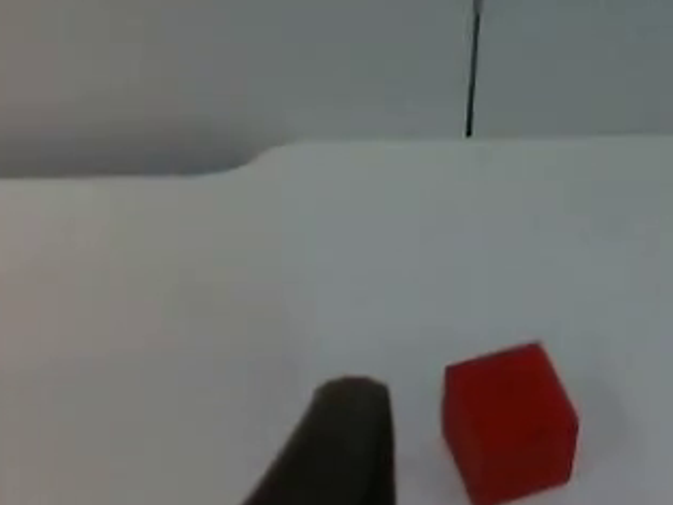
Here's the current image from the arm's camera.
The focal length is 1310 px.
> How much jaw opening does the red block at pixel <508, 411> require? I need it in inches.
2.5 inches, roughly.
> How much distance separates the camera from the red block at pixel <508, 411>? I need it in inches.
It's roughly 23.7 inches from the lens.
